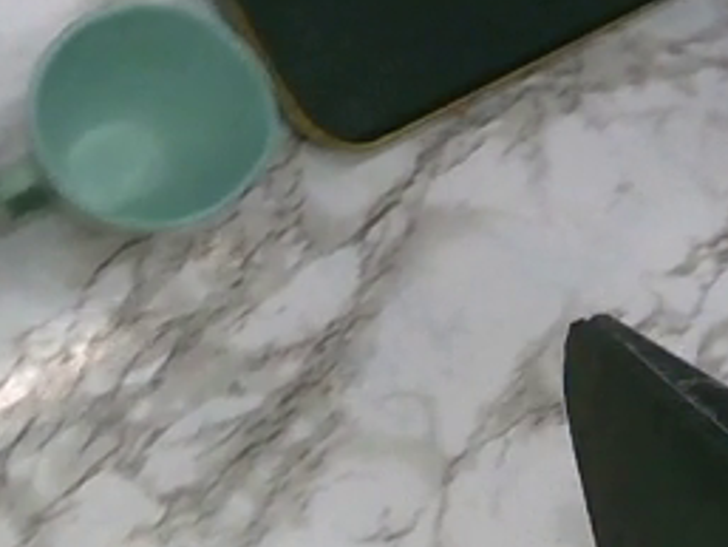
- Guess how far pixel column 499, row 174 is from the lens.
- 540 millimetres from the camera.
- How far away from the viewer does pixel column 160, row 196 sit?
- That's 437 millimetres.
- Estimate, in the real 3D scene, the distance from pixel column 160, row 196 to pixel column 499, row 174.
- Roughly 180 millimetres.
